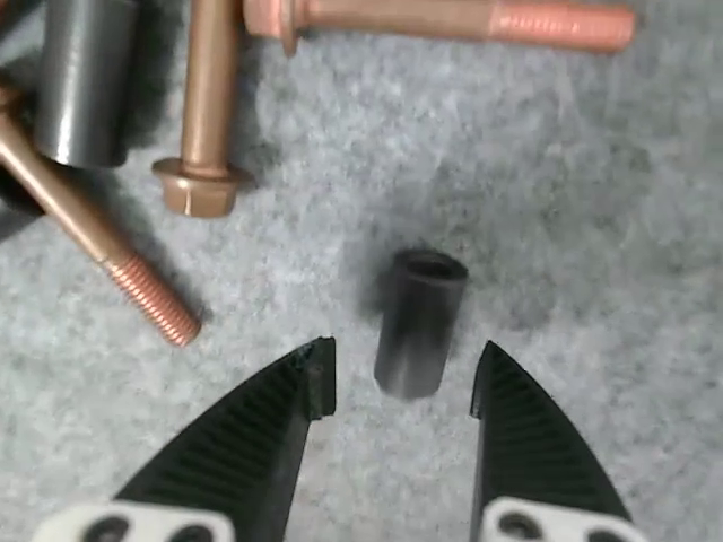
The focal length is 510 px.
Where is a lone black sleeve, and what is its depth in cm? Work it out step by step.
Pixel: (420, 322)
Endpoints: (395, 396), (433, 250)
Apparent size = sqrt((433 - 395)**2 + (396 - 250)**2) = 151 px
Physical size ~ 3.8 cm
Distance from the camera = focal length * physical size / apparent size = 510 * 3.8 / 151 = 12.8 cm
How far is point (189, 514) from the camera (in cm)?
7.4
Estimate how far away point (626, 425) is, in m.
0.152
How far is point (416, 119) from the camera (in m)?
0.116
